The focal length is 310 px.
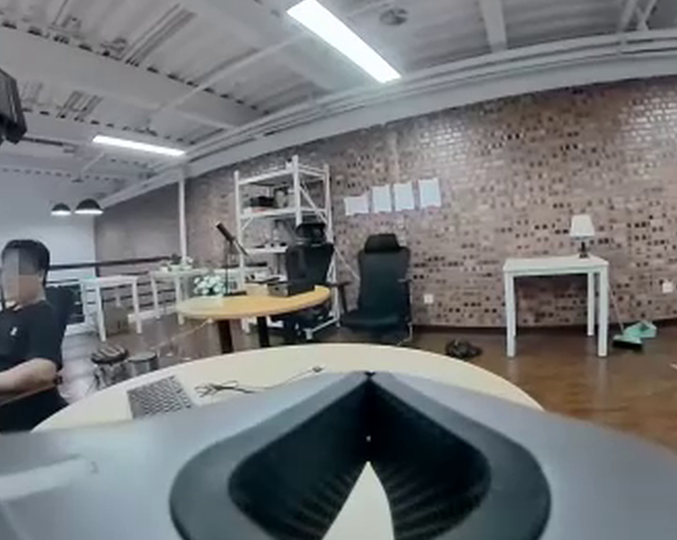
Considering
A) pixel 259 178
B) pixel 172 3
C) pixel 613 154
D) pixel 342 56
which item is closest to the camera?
pixel 172 3

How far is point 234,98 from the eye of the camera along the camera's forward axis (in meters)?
3.579

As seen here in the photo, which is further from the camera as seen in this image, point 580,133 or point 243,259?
point 243,259

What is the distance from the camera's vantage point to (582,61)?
6.300ft

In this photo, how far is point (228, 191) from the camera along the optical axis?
464.1 centimetres

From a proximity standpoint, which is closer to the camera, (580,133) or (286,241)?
(580,133)

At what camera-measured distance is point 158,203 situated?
5078 mm

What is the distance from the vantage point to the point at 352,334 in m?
3.349

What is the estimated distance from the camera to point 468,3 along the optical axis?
1849 millimetres

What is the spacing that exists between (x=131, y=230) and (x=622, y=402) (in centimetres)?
687.5

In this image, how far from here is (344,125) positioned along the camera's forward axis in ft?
11.202

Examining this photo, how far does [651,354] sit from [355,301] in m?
2.968

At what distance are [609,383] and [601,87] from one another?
256.7cm

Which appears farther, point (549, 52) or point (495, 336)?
point (495, 336)

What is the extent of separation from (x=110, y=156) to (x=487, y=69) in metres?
5.689

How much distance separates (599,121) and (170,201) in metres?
6.031

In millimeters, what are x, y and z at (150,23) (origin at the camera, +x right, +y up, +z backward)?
(-1648, 1976, -1949)

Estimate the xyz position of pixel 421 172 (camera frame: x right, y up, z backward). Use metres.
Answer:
(0.865, 1.013, -3.083)

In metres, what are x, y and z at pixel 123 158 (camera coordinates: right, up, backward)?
(-3.734, 1.783, -4.642)

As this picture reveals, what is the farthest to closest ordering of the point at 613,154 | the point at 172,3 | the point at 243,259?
the point at 243,259 → the point at 613,154 → the point at 172,3

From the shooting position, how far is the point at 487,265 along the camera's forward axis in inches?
112.73

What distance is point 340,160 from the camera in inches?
141.07

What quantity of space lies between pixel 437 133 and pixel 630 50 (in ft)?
6.593
